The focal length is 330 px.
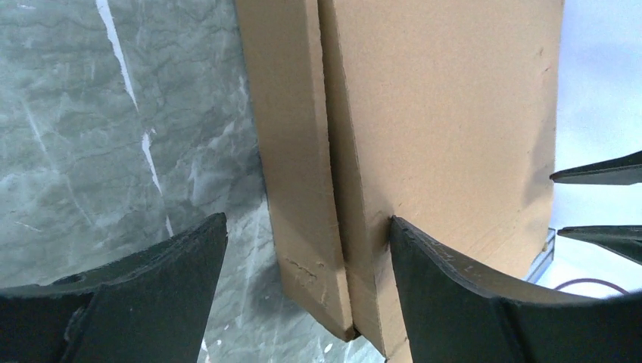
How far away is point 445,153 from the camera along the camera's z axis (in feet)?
0.585

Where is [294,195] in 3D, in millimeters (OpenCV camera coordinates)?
(-13, 6, 165)

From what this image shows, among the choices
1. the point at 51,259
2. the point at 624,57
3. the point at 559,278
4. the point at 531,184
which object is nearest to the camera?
the point at 51,259

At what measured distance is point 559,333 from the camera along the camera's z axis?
48 mm

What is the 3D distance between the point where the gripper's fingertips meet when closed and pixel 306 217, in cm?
1.3

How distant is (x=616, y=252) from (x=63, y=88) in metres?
0.344

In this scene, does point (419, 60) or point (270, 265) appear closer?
point (419, 60)

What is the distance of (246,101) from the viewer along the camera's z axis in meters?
0.175

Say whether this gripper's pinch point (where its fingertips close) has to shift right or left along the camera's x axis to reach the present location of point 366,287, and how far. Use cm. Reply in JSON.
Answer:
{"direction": "right", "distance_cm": 2.8}

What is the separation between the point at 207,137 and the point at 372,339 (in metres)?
0.131

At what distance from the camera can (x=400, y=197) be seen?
0.155 meters

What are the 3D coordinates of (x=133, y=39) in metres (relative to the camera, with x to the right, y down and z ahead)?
(-0.079, -0.061, 0.138)

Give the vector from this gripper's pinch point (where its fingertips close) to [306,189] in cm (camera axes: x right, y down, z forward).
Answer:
(0.0, -1.5, 0.5)

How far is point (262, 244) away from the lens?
0.646 ft

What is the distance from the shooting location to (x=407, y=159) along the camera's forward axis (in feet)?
0.513

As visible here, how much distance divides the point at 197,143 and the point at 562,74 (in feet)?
2.047

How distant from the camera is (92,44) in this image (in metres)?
0.129

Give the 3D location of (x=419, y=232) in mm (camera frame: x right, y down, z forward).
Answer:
(36, 18, 119)

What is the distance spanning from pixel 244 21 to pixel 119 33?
0.180 ft

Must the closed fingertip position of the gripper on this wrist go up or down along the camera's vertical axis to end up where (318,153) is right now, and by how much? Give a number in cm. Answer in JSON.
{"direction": "up", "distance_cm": 3.0}

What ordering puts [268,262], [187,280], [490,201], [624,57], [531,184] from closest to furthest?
[187,280]
[268,262]
[490,201]
[531,184]
[624,57]

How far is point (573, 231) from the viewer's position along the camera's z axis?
228mm

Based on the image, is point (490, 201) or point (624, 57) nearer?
point (490, 201)

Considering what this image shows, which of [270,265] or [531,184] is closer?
[270,265]

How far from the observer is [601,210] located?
0.564 m

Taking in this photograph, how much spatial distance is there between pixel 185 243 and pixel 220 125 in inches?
3.17
